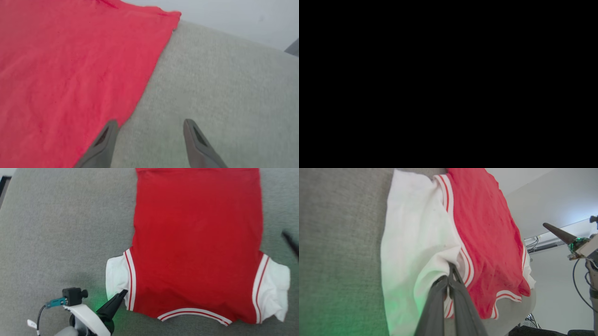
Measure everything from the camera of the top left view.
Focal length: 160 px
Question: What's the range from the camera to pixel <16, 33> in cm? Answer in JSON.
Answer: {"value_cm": 25.4}

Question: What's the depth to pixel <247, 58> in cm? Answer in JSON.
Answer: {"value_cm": 27.8}

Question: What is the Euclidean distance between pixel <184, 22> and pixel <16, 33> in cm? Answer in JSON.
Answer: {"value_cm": 28.5}

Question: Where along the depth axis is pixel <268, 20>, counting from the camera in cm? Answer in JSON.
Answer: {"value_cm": 37.2}

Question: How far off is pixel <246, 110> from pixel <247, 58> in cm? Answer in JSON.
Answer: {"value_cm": 9.8}

